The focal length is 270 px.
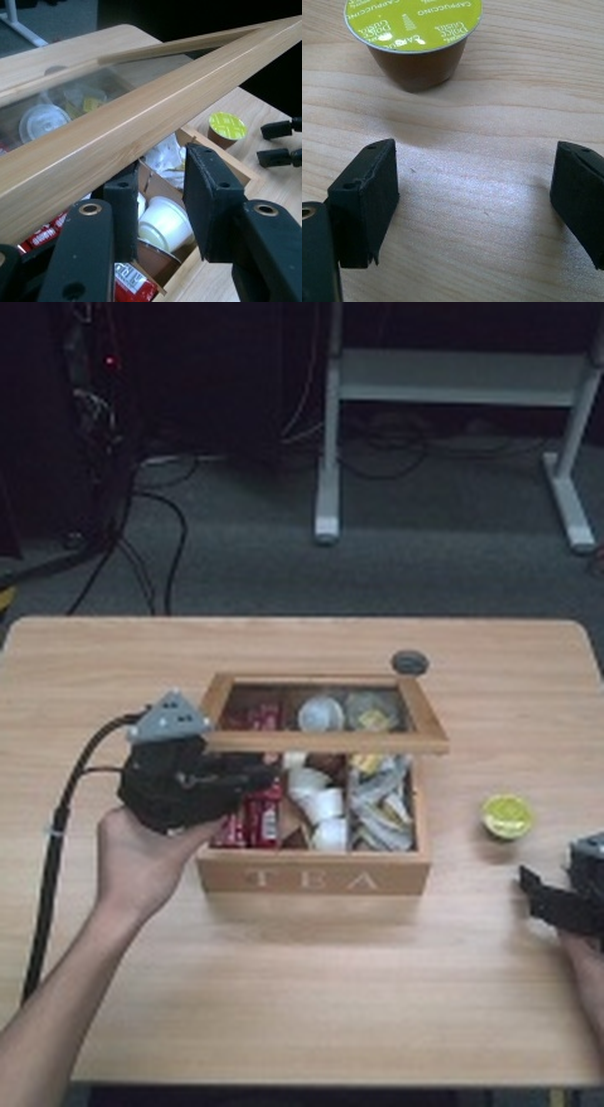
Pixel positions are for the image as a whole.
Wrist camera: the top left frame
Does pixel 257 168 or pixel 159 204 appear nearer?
pixel 159 204

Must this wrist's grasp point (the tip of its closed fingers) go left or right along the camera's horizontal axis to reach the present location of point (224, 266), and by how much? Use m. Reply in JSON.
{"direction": "right", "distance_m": 0.071}

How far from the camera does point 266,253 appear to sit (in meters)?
0.057

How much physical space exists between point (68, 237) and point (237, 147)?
0.372m

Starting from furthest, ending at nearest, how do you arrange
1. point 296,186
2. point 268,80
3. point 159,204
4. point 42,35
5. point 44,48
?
point 42,35 > point 268,80 > point 44,48 > point 296,186 > point 159,204

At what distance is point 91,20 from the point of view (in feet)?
7.019

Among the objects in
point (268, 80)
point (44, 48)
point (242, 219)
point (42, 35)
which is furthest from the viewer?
point (42, 35)

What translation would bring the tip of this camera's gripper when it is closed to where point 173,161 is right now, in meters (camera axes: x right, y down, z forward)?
(0.017, 0.002, 0.143)

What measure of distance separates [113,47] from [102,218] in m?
0.506

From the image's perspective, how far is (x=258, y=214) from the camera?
6.9 cm

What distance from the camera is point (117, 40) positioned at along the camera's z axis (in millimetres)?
540

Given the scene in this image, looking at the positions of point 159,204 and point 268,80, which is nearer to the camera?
point 159,204

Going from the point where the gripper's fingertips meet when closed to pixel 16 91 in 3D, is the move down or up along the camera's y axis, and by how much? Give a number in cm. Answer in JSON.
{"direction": "up", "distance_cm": 6.7}

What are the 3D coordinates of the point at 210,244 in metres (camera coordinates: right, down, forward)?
(0.017, 0.027, 0.079)

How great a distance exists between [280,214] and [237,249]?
0.015 meters

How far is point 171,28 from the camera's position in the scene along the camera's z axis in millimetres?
1075

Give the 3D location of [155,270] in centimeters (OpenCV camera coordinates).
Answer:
(0.3, 9.1, 21.0)

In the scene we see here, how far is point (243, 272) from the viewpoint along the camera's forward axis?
7.1 cm

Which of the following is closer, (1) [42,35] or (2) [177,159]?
(2) [177,159]

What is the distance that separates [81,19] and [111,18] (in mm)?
993

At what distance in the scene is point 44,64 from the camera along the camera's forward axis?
0.436m

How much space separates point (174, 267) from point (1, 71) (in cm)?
37.6

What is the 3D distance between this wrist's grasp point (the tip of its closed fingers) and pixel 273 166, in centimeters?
31.0

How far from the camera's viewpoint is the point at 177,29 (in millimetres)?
1061

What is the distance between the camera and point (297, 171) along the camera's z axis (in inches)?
15.66

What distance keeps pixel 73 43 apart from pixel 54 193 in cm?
49.0

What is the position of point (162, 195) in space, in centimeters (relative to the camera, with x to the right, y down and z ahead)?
(1.0, 4.0, 24.5)
